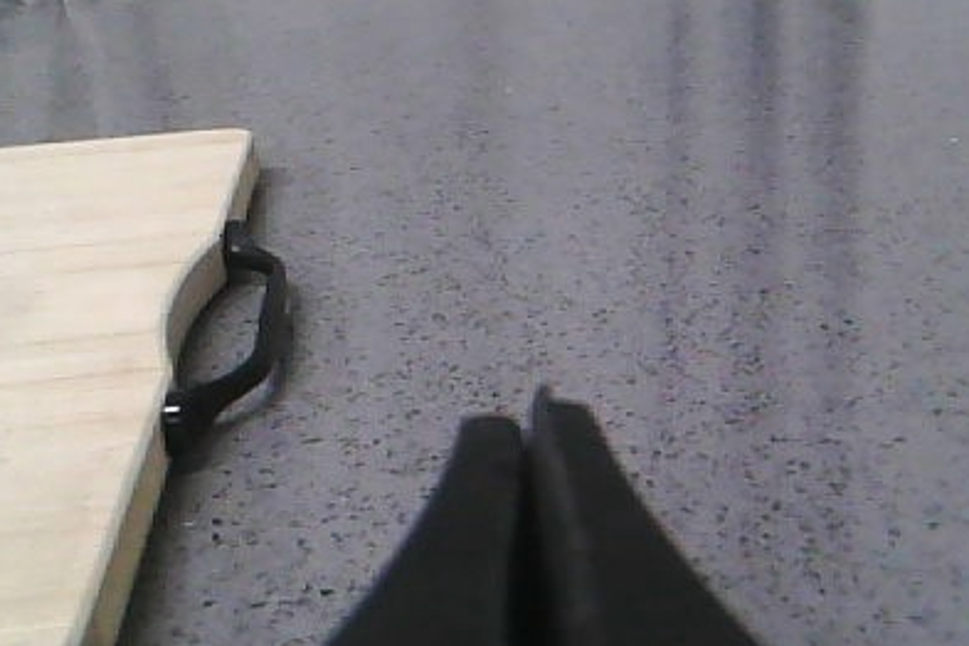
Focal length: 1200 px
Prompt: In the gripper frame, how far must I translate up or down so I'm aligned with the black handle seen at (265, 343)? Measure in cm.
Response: Down by 8.2 cm

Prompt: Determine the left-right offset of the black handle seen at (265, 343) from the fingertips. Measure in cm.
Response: Left by 6.9 cm

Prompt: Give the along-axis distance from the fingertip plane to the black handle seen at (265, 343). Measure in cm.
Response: 18.0 cm

